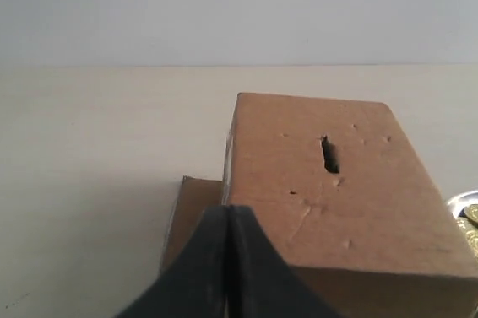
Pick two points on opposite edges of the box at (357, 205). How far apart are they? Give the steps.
Physical size ≈ 22.6 cm
Endpoints: (243, 93), (470, 315)
Apparent size = sqrt((470 - 243)^2 + (315 - 93)^2) = 318 px
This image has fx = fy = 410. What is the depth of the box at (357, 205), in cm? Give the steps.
Depth = focal length * physical size / apparent size = 410 * 22.6 / 318 = 29.1 cm
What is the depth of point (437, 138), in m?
0.523
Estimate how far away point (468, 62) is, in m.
0.740
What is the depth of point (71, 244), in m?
0.355
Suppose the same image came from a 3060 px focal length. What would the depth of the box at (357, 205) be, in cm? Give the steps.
Depth = focal length * physical size / apparent size = 3060 * 22.6 / 318 = 217.5 cm
